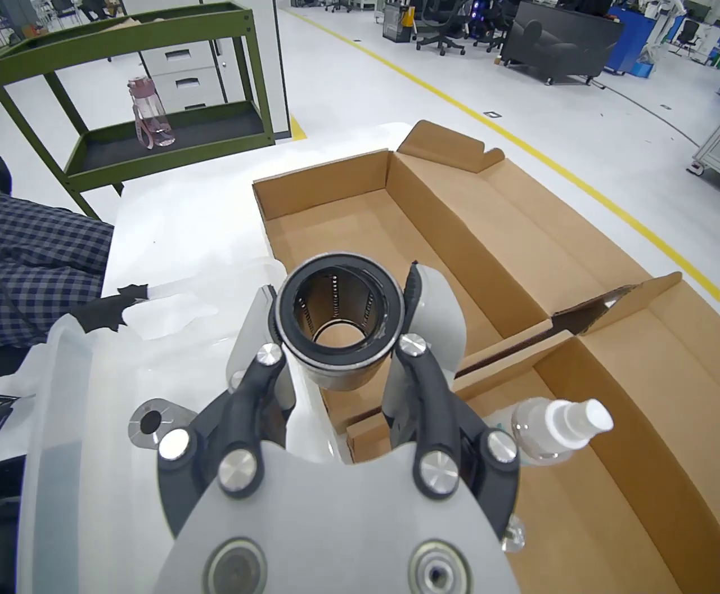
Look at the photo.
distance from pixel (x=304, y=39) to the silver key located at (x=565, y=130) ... not in this picture
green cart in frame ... yes
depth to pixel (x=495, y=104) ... 2.22m
